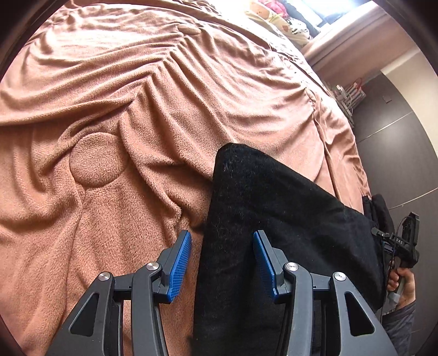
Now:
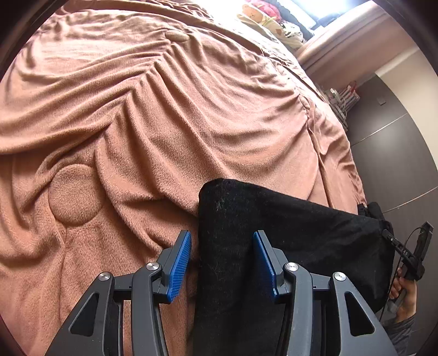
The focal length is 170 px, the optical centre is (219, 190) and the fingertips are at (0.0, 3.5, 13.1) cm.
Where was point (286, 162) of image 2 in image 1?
[294, 146]
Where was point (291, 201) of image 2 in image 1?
[295, 175]
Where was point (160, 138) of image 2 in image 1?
[180, 114]
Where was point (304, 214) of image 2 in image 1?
[304, 189]
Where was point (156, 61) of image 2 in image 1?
[171, 50]
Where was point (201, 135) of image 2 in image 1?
[217, 115]
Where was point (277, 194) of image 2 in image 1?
[283, 166]
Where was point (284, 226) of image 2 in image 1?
[286, 197]
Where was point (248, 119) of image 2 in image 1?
[258, 105]
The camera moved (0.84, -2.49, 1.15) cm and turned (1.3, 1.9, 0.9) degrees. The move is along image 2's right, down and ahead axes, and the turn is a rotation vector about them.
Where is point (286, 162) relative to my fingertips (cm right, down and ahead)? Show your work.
In image 1: (294, 146)
Lens distortion: too large to triangulate
Depth by eye: about 24.7 cm
Right of the camera: about 10.5 cm
Down from the camera: about -4.3 cm
Offset = (right, down, depth) - fingertips = (10.5, -4.3, 24.7) - (0.0, 3.5, 13.1) = (10.5, -7.8, 11.6) cm
Would the fingertips close on that exact spot? no
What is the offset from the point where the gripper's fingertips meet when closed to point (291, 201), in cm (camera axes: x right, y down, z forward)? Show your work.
In image 1: (295, 175)
Lens distortion: too large to triangulate
Depth by eye: about 14.0 cm
Right of the camera: about 6.3 cm
Down from the camera: about 0.9 cm
Offset = (right, down, depth) - fingertips = (6.3, 0.9, 14.0) - (0.0, 3.5, 13.1) = (6.3, -2.6, 0.9) cm
Would the fingertips close on that exact spot? no
